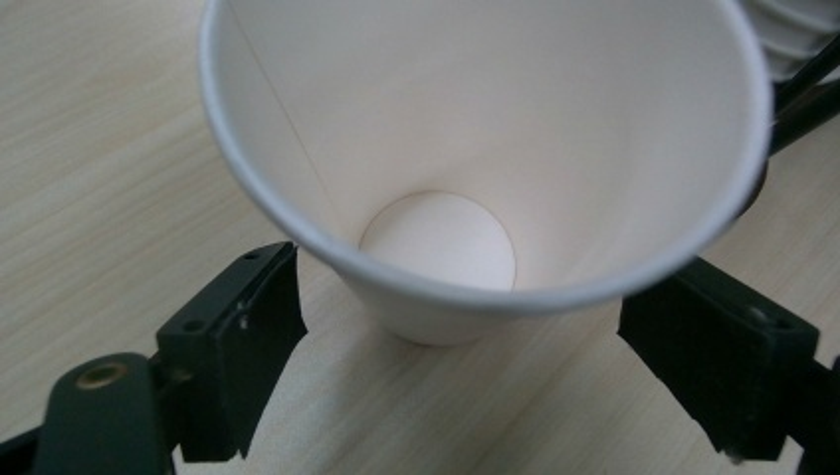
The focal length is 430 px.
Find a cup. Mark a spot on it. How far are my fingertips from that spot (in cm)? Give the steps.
Where the fingertips would meet: at (459, 262), depth ≈ 11.2 cm
Cup: at (486, 149), depth ≈ 14.2 cm
Ahead = object depth - fingertip depth = 14.2 - 11.2 = 3.0 cm
Right of the fingertips ≈ 1.2 cm
Down from the fingertips ≈ -3.6 cm
Straight-line distance = √(ahead² + right² + down²) = √(3.0² + 1.2² + (-3.6)²) = 4.8 cm
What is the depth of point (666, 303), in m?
0.081
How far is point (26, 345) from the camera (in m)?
0.144
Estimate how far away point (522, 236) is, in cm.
15.3
